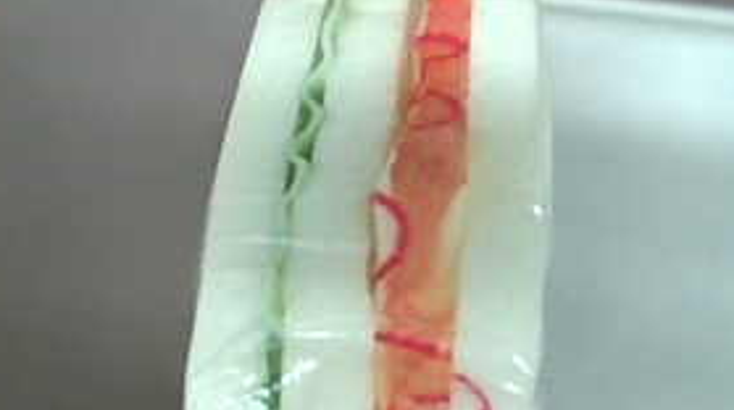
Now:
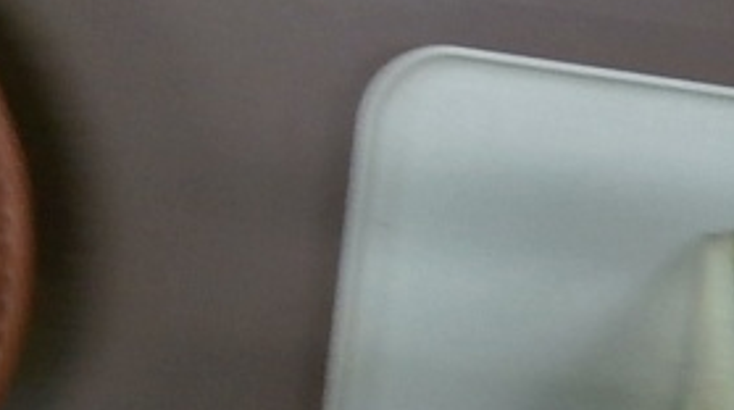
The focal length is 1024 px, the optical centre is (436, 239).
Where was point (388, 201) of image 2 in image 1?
hidden
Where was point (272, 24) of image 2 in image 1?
out of view
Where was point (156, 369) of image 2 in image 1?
out of view
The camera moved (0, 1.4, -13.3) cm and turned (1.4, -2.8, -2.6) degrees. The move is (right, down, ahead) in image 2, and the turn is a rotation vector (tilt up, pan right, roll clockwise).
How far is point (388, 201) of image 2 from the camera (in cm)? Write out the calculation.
In image 1: hidden, so can't triangulate
Estimated depth ≈ 42.1 cm
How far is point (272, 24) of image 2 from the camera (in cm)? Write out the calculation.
In image 1: out of view, so can't triangulate
Estimated depth ≈ 41.0 cm
